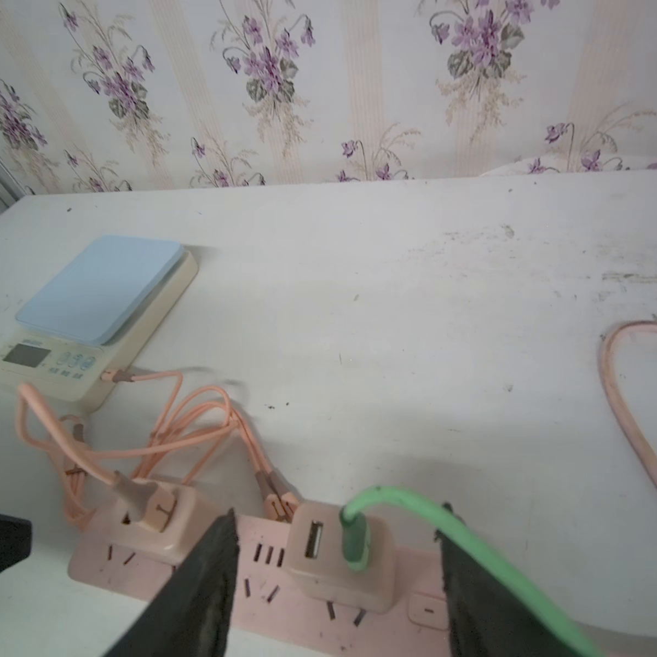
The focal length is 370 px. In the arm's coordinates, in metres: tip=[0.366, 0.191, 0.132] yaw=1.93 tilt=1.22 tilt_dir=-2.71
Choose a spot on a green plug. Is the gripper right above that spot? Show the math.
Green plug: pixel (356, 539)
Going straight down, the gripper lands at: (364, 585)
Error right in the image ≈ 0.001 m
Error up in the image ≈ 0.008 m
Image right, in the arm's axes = (cos(yaw), sin(yaw)) = (cos(1.93), sin(1.93)) = (-0.352, 0.936)
Image up, in the arm's axes = (-sin(yaw), cos(yaw)) = (-0.936, -0.352)
Move = error right · image right + error up · image up = 0.001 · (-0.352, 0.936) + 0.008 · (-0.936, -0.352) = (-0.008, -0.002) m
Target = tip + move = (0.366, 0.191) + (-0.008, -0.002) = (0.358, 0.189) m
Length of the move = √((-0.008)² + (-0.002)²) = 0.008 m
Lined up (within 0.02 m)? 0.008 < 0.02, so yes
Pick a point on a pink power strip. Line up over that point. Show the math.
Pink power strip: pixel (272, 610)
Going straight down, the gripper lands at: (364, 585)
Error right in the image ≈ -0.048 m
Error up in the image ≈ -0.001 m
Image right, in the arm's axes = (cos(yaw), sin(yaw)) = (cos(1.93), sin(1.93)) = (-0.352, 0.936)
Image up, in the arm's axes = (-sin(yaw), cos(yaw)) = (-0.936, -0.352)
Move = error right · image right + error up · image up = -0.048 · (-0.352, 0.936) + (-0.001) · (-0.936, -0.352) = (0.018, -0.045) m
Target = tip + move = (0.366, 0.191) + (0.018, -0.045) = (0.384, 0.146) m
Length of the move = √(0.018² + (-0.045)²) = 0.048 m
Lined up to begin with (within 0.02 m)? 0.048 ≥ 0.02, so no
